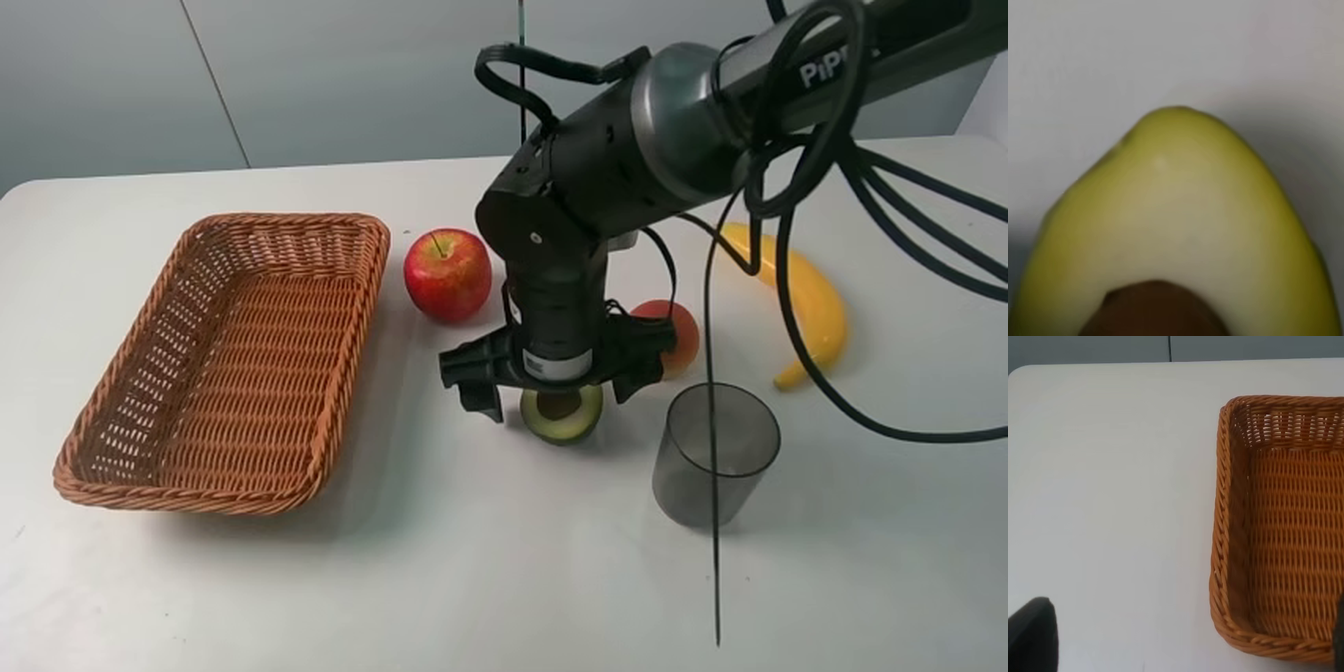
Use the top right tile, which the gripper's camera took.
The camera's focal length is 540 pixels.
Centering the claw on the avocado at 1178,201 means moving it 0.3 centimetres to the right and 2.6 centimetres up.
